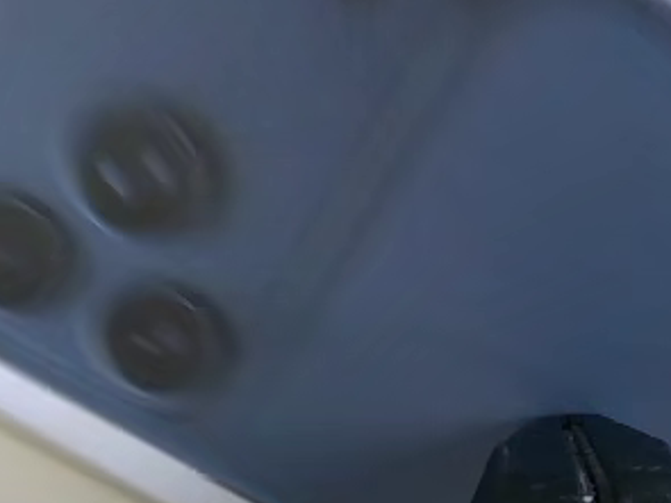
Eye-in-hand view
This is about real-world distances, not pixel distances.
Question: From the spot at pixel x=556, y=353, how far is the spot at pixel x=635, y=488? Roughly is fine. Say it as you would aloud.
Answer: Two centimetres.

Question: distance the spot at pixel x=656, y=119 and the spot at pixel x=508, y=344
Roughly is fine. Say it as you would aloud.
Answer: Three centimetres.

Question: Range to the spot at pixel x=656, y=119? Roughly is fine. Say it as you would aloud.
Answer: Eight centimetres.

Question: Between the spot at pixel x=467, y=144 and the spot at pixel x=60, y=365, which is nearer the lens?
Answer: The spot at pixel x=467, y=144.

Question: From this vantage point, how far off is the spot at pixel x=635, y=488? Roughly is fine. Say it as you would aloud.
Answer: Seven centimetres.

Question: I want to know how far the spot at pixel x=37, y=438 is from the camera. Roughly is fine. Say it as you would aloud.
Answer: Eleven centimetres.

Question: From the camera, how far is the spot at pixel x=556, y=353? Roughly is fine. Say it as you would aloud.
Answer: Nine centimetres.

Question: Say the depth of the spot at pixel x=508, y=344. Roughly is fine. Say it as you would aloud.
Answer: Nine centimetres.

